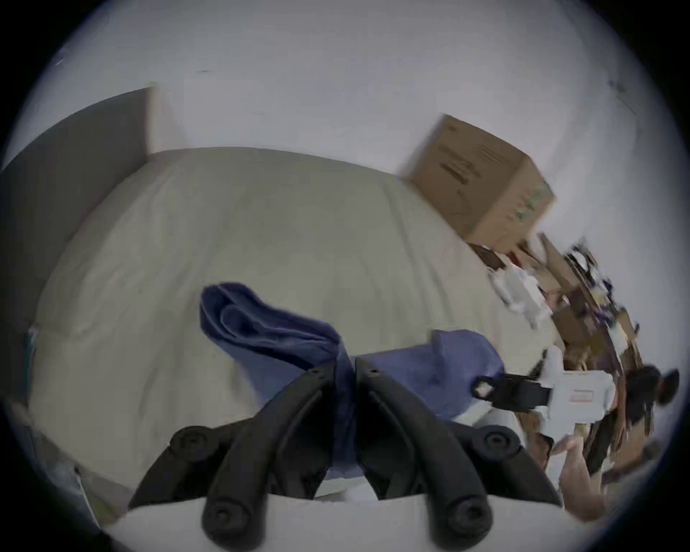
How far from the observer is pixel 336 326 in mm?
349

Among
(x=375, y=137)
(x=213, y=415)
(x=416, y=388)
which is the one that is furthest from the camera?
(x=375, y=137)

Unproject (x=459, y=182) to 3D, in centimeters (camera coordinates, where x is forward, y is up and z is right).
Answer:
(82.0, 45.4, 55.0)

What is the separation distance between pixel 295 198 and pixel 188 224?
0.32 metres

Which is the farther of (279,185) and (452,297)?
(279,185)

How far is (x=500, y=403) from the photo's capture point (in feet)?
0.63

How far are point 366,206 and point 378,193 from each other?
175mm

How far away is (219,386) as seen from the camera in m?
0.22

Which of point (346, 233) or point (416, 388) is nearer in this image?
point (416, 388)

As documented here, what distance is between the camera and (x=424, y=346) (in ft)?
1.22

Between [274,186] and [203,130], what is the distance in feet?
1.89

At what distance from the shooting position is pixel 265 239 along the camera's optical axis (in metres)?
0.43

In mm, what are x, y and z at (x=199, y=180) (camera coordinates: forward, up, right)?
(523, 325, -489)

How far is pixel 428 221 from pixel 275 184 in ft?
2.04

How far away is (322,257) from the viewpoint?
1.482 feet

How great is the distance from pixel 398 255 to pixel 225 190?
55.4cm

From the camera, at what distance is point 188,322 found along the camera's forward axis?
260 mm

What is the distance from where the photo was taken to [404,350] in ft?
1.16

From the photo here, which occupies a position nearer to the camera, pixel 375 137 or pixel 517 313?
pixel 517 313

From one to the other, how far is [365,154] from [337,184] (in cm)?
40.8

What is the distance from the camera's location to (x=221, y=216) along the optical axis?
0.44 m

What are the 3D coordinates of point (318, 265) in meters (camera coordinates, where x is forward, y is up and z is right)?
(0.433, 0.025, -0.057)

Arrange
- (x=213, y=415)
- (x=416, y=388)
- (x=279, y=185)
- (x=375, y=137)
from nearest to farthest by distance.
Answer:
(x=213, y=415)
(x=416, y=388)
(x=279, y=185)
(x=375, y=137)
